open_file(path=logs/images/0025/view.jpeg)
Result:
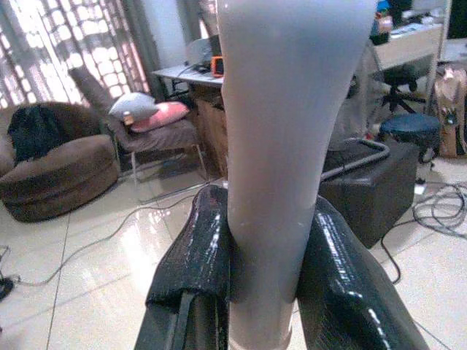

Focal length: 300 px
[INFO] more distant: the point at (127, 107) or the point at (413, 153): the point at (127, 107)
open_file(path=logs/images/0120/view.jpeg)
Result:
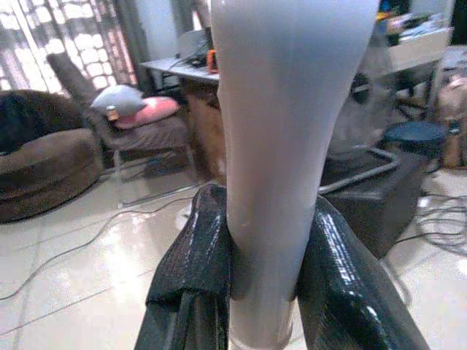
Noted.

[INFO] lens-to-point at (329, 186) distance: 92 centimeters
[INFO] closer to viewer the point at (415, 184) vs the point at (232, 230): the point at (232, 230)
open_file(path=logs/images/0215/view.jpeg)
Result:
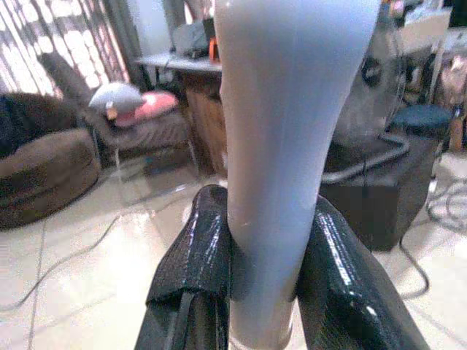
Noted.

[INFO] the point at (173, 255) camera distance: 6 centimeters
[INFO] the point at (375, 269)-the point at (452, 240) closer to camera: the point at (375, 269)
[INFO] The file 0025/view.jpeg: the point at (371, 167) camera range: 101 centimeters
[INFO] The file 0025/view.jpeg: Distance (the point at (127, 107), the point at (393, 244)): 131 centimeters
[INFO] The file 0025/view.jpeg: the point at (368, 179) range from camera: 96 centimeters
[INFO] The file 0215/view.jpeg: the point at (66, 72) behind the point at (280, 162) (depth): 119 centimeters
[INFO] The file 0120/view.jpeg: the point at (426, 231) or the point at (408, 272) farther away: the point at (426, 231)
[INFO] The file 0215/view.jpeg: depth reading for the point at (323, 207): 7 centimeters
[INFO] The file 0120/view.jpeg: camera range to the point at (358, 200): 89 centimeters
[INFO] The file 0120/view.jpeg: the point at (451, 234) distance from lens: 105 centimeters
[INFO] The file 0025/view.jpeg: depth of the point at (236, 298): 8 centimeters
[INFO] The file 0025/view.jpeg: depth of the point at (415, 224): 112 centimeters
